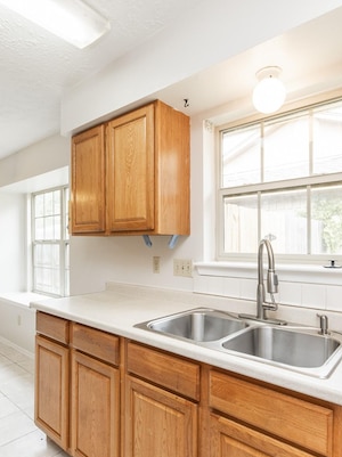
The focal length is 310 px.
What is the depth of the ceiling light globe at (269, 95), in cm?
145.0
